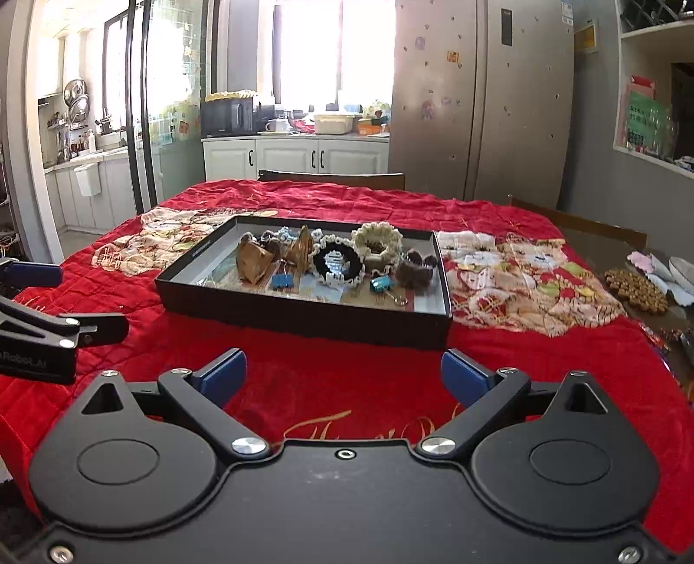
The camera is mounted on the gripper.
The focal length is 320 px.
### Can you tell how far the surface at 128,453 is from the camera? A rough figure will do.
0.04 meters.

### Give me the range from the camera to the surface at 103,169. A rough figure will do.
2.15 meters.

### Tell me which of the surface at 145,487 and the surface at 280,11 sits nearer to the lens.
The surface at 145,487.

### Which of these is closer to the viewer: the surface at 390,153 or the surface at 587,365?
The surface at 587,365.

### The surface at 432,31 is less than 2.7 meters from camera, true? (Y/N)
Y.

